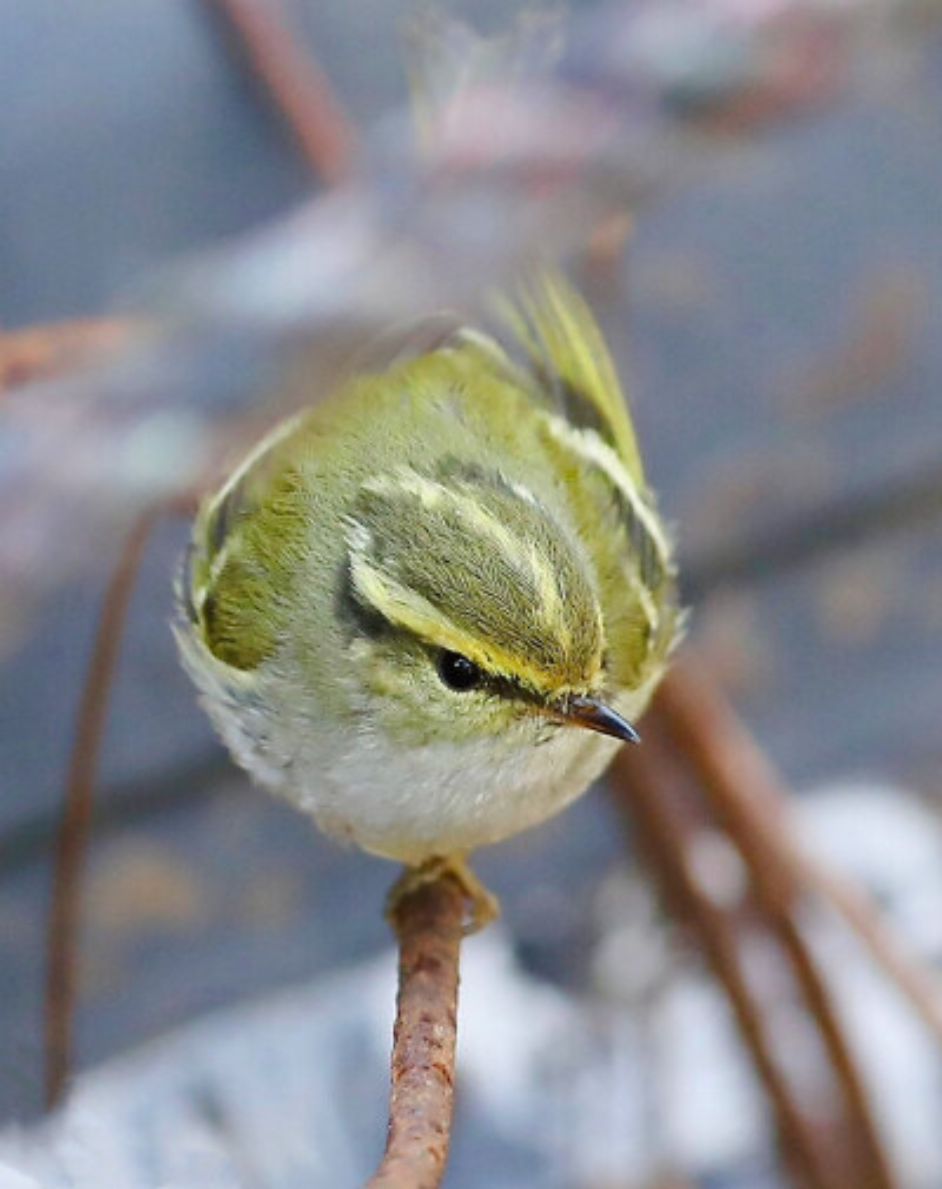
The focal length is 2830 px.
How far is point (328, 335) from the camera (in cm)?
20.3
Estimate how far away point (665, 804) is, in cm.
33.8
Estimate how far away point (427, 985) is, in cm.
24.9
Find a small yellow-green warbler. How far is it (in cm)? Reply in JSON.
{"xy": [436, 592], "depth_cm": 26.7}
